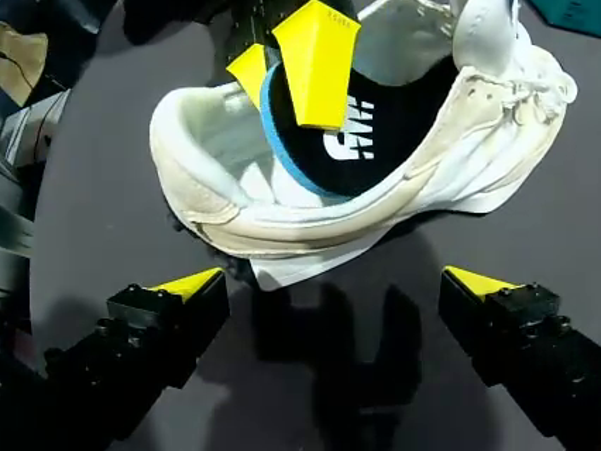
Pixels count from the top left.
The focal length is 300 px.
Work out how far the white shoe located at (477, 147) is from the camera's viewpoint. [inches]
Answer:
4 in
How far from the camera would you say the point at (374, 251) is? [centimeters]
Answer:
18 cm
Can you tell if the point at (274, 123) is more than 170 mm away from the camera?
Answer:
no
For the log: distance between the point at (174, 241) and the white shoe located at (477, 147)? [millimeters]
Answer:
193 mm
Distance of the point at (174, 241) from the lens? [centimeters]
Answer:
20 cm
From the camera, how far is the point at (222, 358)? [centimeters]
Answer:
18 cm
